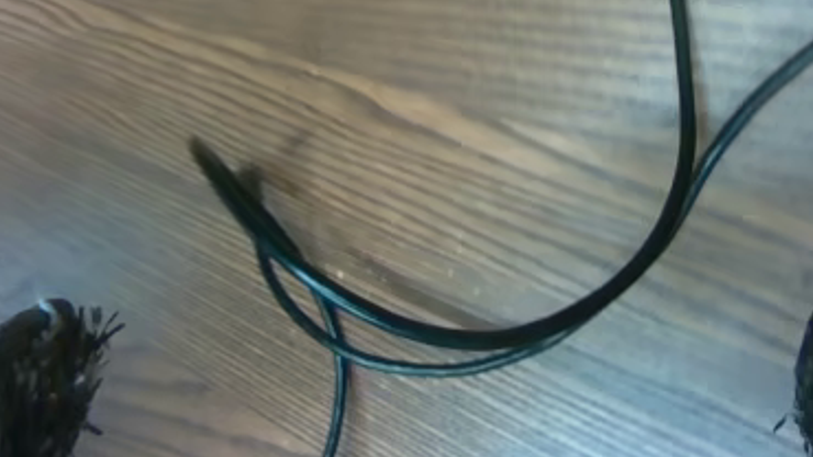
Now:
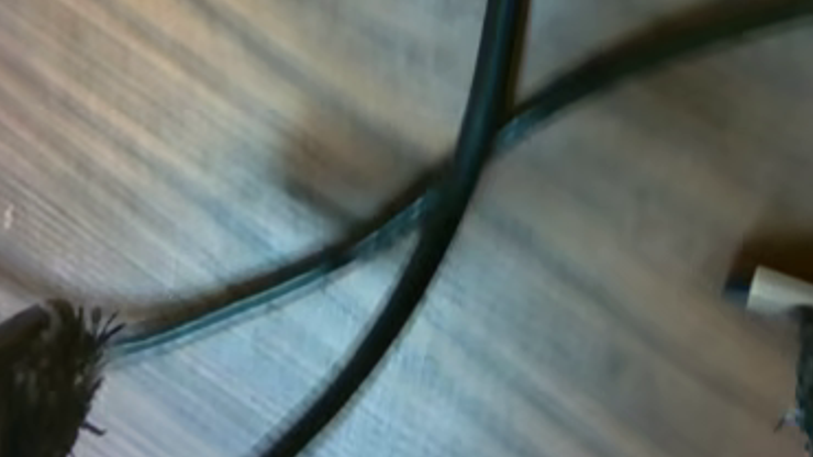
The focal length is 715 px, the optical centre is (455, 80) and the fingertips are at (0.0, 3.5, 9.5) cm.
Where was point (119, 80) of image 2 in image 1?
[522, 202]
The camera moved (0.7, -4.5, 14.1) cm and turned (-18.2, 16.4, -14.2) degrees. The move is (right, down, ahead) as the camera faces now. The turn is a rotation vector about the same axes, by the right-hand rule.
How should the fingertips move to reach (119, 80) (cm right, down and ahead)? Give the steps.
Same point in image 1: (522, 202)
Lens distortion: small
With the camera's turn undone = (522, 202) rotated by (18.2, -16.4, 14.2) degrees = (312, -39)
Shift in x = 312 − 119 = 193 px
Pixels from centre = 312 − 455 = -143 px
Depth = (focal length × move right − pixels from centre × move ahead) ÷ shift = (715 × 0.7 − (-143) × 14.1) ÷ 193 = (500.5 − (-2016.3)) ÷ 193 = 2516.8 ÷ 193 = 13.0 cm
Right of the camera = (x − centre x) × depth ÷ focal length = (119 − 455) × 13.0 ÷ 715 = -6.1 cm
Down from the camera = (y − centre y) × depth ÷ focal length = (80 − 80) × 13.0 ÷ 715 = 0.0 cm
Offset = (right, down, depth) − fingertips = (-6.1, 0.0, 13.0) − (0.0, 3.5, 9.5) = (-6.1, -3.5, 3.5) cm
Is that point where the fingertips would close? no
